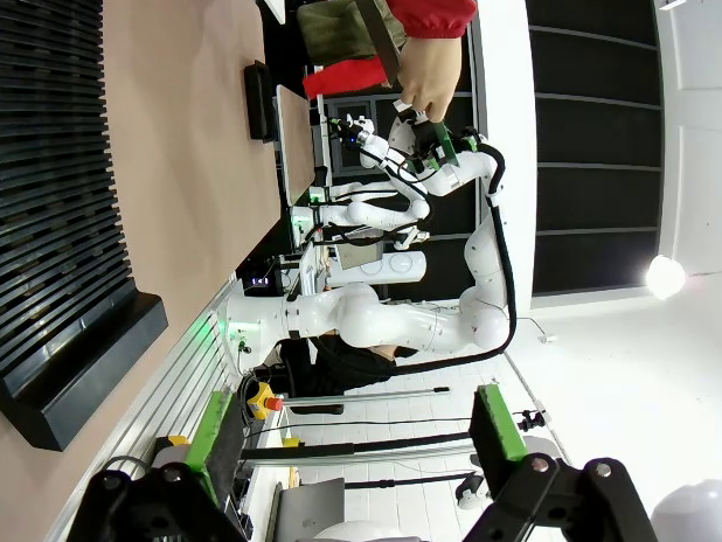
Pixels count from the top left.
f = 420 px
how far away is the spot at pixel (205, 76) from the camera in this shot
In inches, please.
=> 23.1 inches
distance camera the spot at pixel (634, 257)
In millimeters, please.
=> 5385 millimeters
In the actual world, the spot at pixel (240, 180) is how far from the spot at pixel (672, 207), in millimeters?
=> 6237 millimeters
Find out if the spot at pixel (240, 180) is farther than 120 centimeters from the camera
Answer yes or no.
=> no
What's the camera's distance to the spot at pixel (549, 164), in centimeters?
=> 492.4 centimeters
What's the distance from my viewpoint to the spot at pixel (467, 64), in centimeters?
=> 455.0 centimeters
